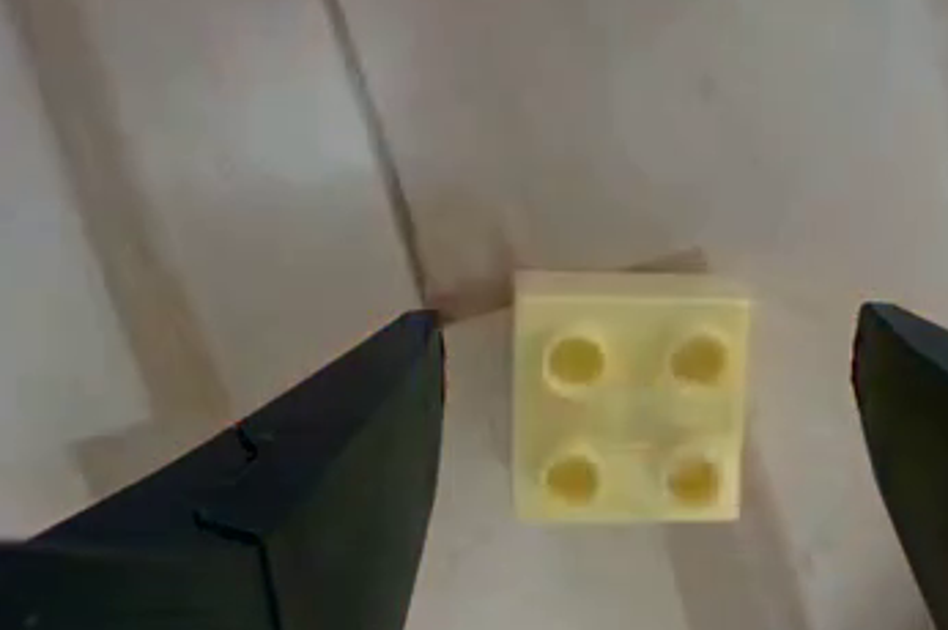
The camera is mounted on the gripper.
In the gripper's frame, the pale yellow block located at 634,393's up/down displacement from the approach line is 1.1 cm down.
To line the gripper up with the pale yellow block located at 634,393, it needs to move 0.3 cm left.
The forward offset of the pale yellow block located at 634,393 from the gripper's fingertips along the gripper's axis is 1.0 cm.
